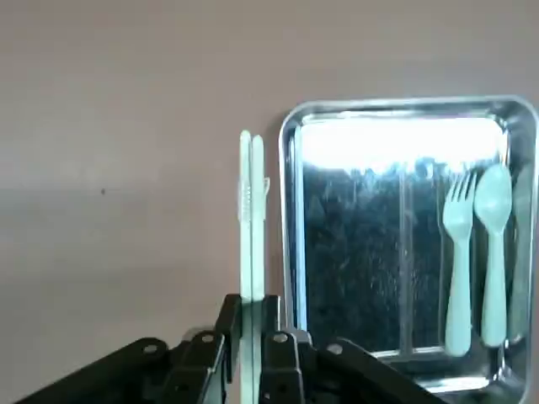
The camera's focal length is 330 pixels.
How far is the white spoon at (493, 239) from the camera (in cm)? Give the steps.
Physical size ≈ 15.5 cm
Edges: (493, 166), (493, 346)
Apparent size = 346 - 166 = 180 px
Distance from the camera = focal length · physical size / apparent size = 330 · 15.5 / 180 = 28.4 cm
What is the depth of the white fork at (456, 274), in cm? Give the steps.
Physical size ≈ 15.5 cm
Edges: (454, 355), (460, 177)
Apparent size = √((460 - 454)² + (355 - 177)²) = 178 px
Distance from the camera = focal length · physical size / apparent size = 330 · 15.5 / 178 = 28.7 cm
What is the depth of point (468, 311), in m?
0.28
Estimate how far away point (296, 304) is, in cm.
27.1
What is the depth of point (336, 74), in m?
0.26
